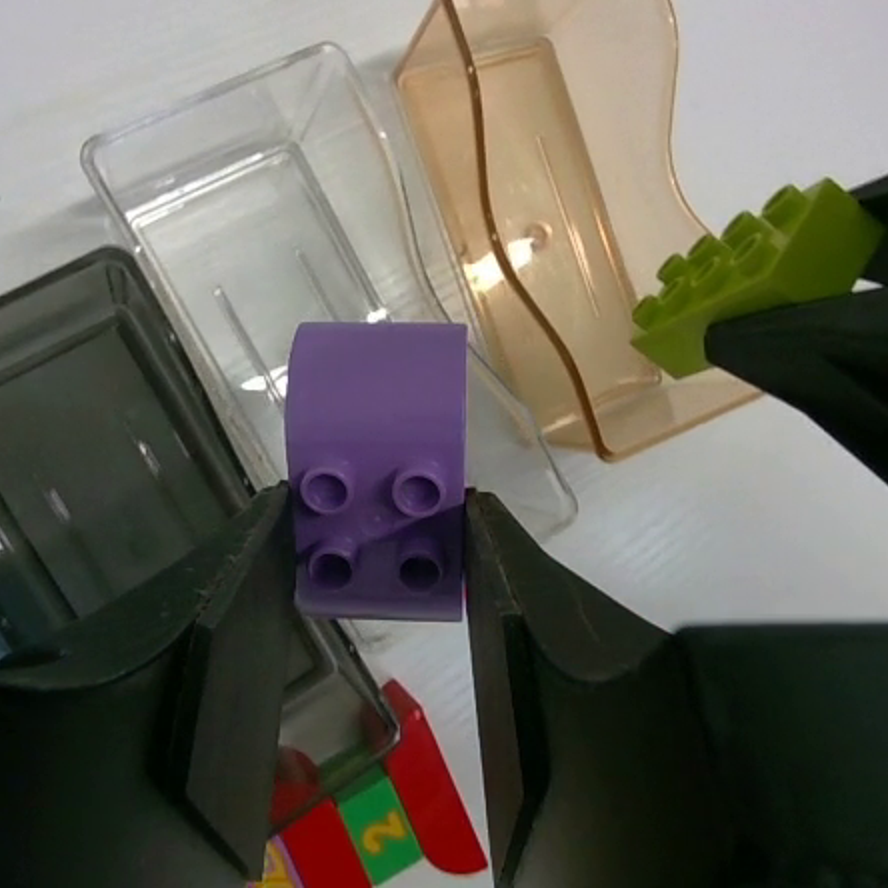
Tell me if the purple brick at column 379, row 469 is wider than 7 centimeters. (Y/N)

N.

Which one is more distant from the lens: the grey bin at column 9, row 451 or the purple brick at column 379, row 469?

The grey bin.

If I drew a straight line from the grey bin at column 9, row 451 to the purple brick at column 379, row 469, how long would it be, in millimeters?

170 millimeters.

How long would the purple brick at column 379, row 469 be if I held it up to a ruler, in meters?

0.055 meters.

